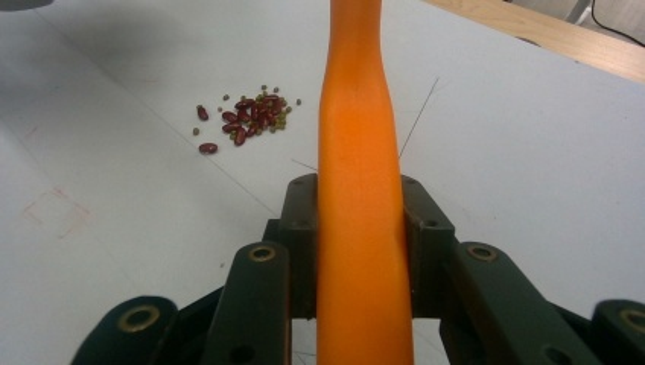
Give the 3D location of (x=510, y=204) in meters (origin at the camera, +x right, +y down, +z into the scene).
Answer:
(0.130, 0.015, 0.227)

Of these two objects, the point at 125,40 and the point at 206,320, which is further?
the point at 125,40

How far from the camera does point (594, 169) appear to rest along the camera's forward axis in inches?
9.46

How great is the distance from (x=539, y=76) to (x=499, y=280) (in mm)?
308

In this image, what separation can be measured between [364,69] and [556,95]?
0.259m

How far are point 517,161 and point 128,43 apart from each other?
383 millimetres

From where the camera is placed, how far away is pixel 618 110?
0.272 m

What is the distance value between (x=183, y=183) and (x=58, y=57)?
0.744 ft

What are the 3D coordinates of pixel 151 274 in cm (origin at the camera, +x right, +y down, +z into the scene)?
(-10.7, 5.8, 20.6)

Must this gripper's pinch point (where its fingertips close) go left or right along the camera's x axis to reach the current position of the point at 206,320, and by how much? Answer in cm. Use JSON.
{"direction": "left", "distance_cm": 3.2}

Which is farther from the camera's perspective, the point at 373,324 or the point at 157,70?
the point at 157,70

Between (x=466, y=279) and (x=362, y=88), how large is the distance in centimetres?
6.7

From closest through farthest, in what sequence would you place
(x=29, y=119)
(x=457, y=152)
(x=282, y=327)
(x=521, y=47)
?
(x=282, y=327), (x=457, y=152), (x=29, y=119), (x=521, y=47)

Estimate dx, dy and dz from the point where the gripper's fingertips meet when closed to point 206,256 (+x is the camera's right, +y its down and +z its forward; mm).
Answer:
(-83, 41, 99)

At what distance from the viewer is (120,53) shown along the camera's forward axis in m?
0.332

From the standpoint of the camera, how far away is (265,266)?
2.64 inches

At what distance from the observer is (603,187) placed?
232mm

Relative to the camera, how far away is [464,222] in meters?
0.220

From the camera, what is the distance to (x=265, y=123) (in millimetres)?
269

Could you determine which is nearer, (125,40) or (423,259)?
(423,259)

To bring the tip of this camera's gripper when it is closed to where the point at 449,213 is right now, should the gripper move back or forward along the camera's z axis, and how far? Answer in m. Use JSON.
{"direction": "forward", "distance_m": 0.111}

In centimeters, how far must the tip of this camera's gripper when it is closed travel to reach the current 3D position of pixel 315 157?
14.4

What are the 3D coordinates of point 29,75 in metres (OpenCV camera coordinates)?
(-0.282, -0.103, 0.317)

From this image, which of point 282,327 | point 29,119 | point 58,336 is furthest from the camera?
point 29,119

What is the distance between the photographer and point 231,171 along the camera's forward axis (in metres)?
0.248

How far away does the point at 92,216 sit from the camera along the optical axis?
22.9 centimetres

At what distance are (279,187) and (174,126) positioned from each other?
0.111 meters
